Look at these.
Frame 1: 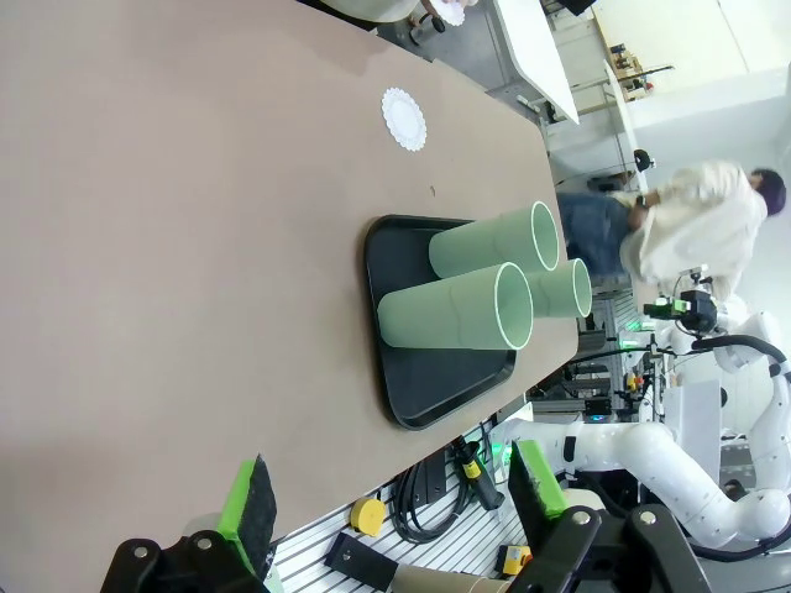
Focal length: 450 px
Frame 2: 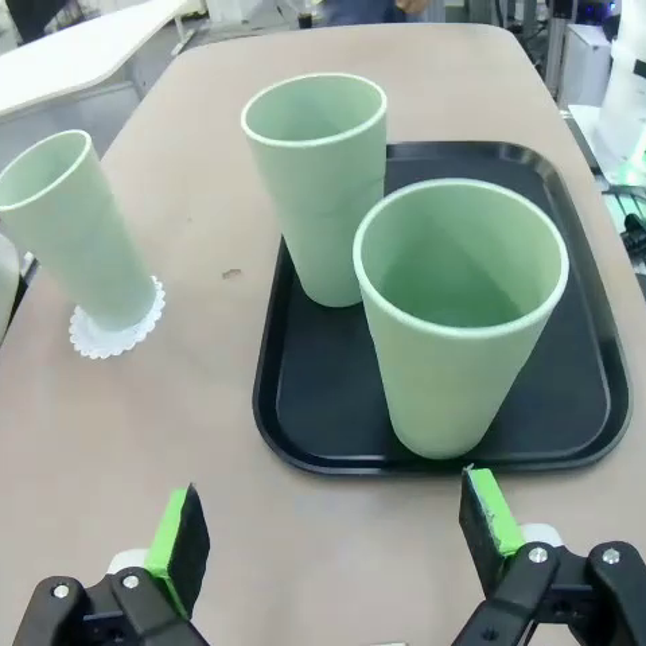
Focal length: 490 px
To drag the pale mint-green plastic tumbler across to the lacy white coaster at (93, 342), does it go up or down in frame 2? Down.
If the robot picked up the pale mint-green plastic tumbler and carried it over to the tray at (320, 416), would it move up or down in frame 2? Down.
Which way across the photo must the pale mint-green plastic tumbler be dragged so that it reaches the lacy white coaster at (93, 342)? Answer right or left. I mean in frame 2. Left.
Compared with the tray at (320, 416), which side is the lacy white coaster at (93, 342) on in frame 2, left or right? Left.
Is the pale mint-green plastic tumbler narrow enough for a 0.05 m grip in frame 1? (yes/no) No.
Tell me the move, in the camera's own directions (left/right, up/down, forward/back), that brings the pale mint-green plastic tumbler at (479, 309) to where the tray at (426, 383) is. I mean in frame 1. Left: 0.036 m; down: 0.099 m; forward: 0.158 m.
